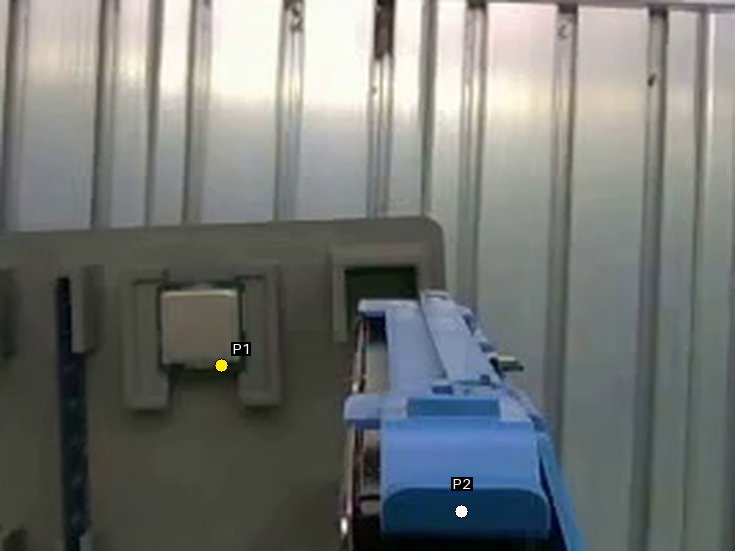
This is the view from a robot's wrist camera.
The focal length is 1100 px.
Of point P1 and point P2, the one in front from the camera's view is point P2.
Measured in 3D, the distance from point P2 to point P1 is 34.8cm.
